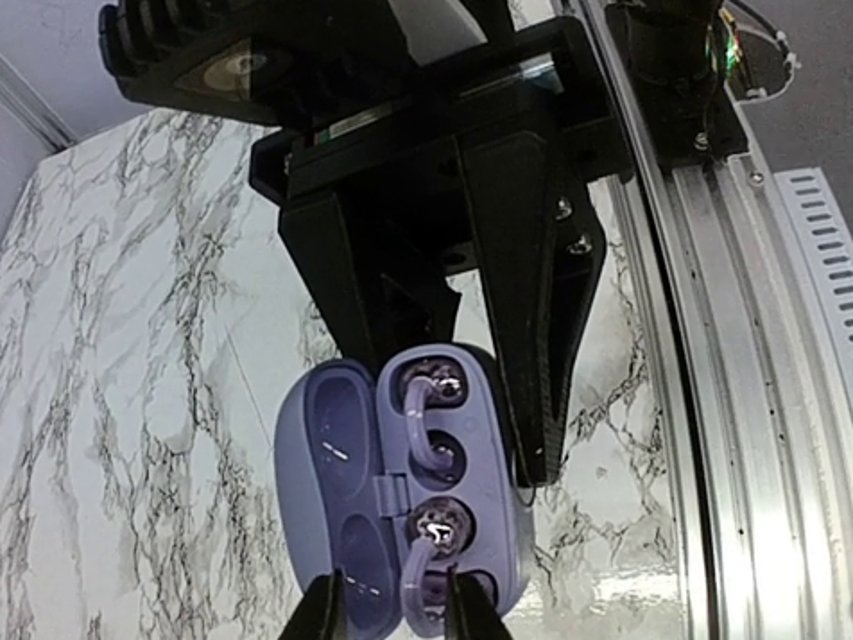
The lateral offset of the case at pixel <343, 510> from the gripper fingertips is 1.1 cm to the left.
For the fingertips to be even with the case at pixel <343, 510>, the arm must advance 2.6 cm.
